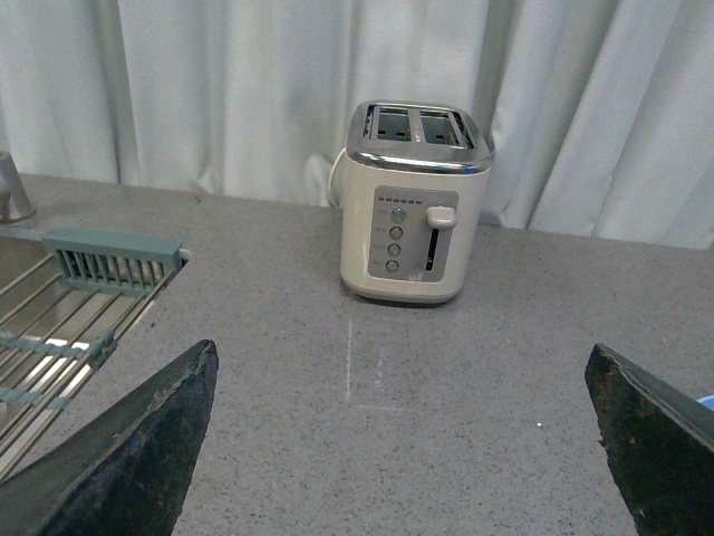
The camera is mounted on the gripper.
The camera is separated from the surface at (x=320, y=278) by 57.4 centimetres.
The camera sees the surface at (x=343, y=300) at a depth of 53.5 centimetres.
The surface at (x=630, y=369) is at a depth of 8.8 centimetres.
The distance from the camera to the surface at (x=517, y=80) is 58.7 centimetres.
